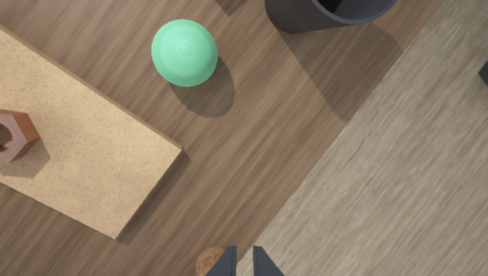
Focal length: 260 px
| the cylinder at x=208, y=260 side-to-side offset from the gripper axis (cm) | 4.0 to the left |
| lateral move to align with the nut at x=20, y=135 (cm) | 17.4 to the left |
| in-plane offset from the tool axis to the ball at x=184, y=53 (cm) | 4.7 to the left / 12.4 up |
| sideways and up-down end effector shift to the box at x=77, y=142 (cm) | 14.8 to the left / 4.9 up |
